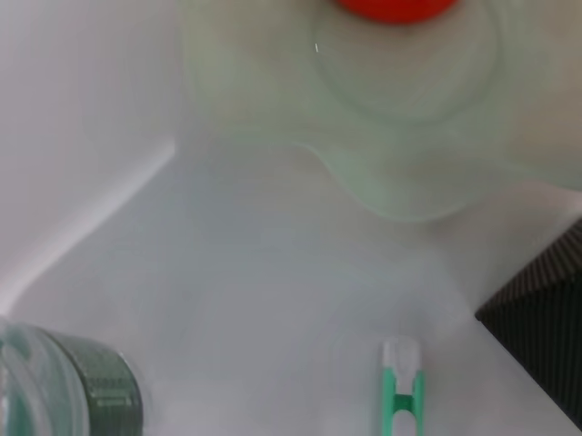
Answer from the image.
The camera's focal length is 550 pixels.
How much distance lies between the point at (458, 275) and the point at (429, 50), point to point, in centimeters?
10.9
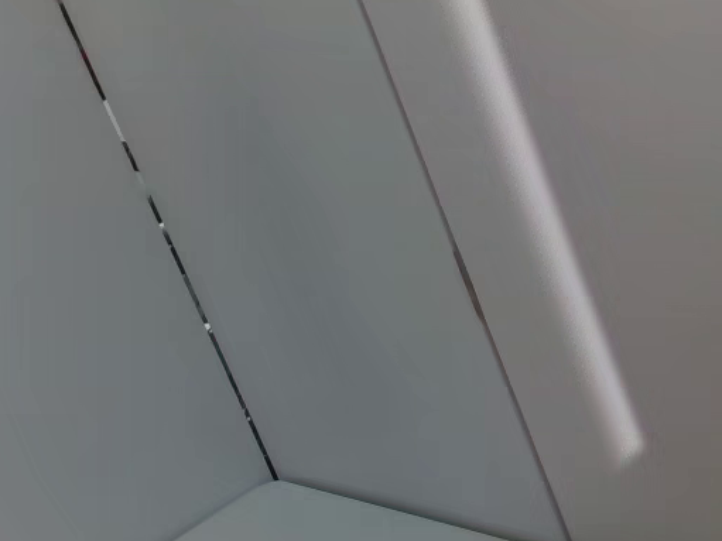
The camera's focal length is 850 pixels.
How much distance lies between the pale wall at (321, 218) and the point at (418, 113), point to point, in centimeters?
15.0
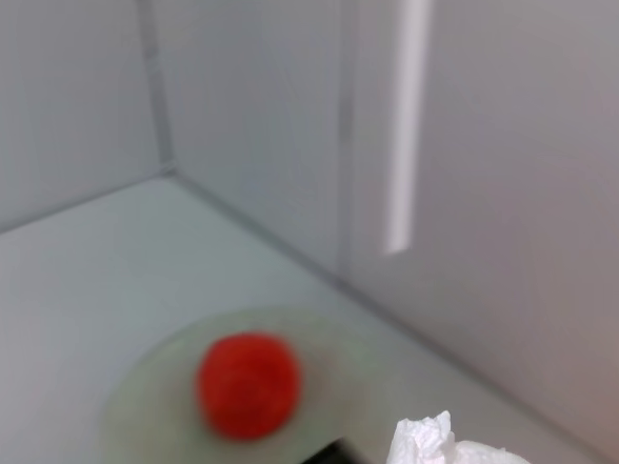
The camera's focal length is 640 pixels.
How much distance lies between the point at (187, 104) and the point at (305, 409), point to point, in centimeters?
41.7
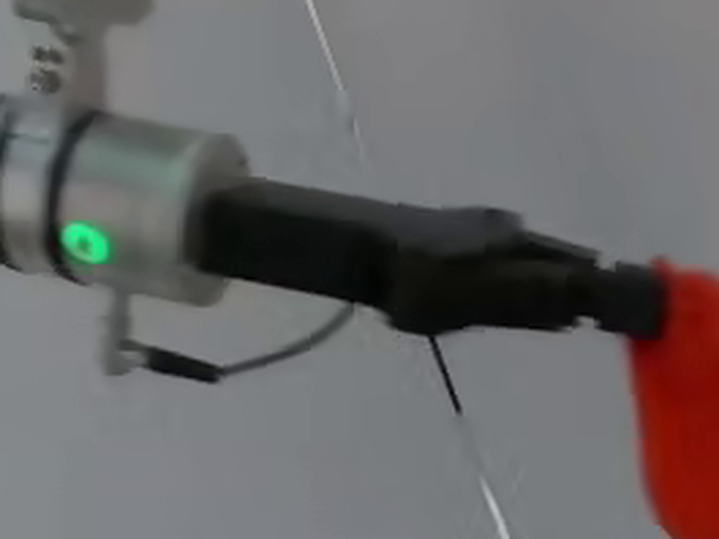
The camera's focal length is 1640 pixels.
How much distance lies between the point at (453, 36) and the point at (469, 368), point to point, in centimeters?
21.7
